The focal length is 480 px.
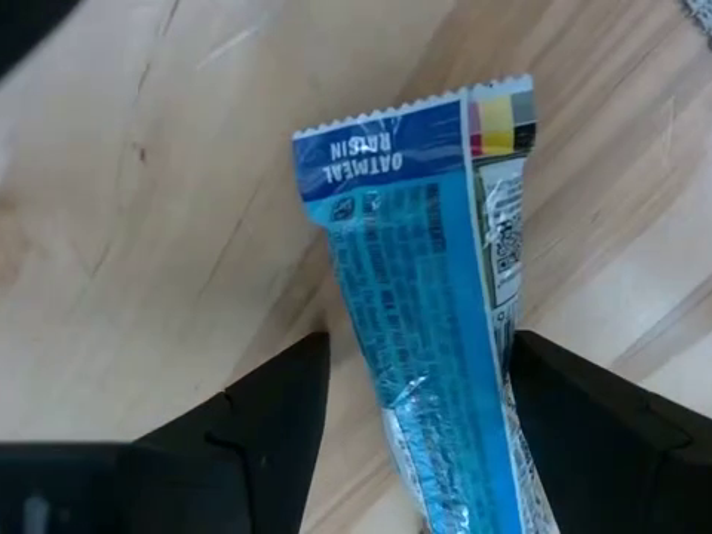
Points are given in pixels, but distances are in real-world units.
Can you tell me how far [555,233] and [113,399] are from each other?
0.108m

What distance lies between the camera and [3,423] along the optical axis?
0.114 meters

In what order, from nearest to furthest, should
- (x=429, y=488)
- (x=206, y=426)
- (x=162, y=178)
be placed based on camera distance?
(x=206, y=426) → (x=162, y=178) → (x=429, y=488)

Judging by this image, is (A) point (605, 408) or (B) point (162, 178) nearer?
(A) point (605, 408)

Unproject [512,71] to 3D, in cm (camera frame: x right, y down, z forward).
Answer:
(2.9, -3.6, 8.7)

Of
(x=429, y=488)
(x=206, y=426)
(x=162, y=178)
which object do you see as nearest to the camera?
(x=206, y=426)

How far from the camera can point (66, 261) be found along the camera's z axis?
9.8 centimetres

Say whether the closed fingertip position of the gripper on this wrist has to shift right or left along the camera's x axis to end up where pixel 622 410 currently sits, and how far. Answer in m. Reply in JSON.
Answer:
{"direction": "right", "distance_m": 0.022}

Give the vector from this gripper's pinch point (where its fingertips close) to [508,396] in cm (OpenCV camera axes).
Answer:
(1.7, 0.8, -0.7)

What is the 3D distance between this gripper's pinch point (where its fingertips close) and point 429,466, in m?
0.027

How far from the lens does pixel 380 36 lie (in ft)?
0.273

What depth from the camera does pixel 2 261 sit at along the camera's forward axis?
0.097 metres

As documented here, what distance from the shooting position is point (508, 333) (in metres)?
0.097

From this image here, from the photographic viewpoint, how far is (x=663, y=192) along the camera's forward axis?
10.0 cm

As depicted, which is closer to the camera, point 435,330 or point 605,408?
point 605,408

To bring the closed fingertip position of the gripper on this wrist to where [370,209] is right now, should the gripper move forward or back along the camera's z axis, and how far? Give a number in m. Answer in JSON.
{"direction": "back", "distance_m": 0.022}

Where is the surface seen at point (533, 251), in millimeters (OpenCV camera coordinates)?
(39, -3, 104)

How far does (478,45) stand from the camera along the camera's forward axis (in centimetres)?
8.5

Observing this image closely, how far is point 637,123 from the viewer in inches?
3.65

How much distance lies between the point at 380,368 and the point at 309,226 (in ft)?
0.110

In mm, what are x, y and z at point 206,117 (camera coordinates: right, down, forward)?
(-26, -27, 87)

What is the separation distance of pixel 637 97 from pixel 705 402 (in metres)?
0.094

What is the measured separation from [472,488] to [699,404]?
0.242ft

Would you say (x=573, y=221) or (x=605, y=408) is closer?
(x=605, y=408)

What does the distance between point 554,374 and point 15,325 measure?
10.8 centimetres

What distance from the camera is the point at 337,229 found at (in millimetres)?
90
